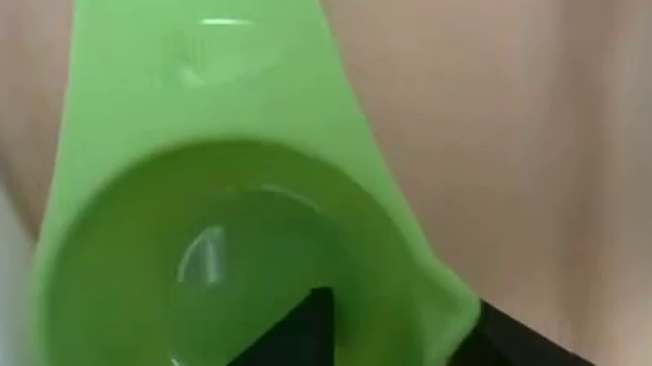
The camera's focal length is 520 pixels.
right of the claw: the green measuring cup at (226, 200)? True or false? False.
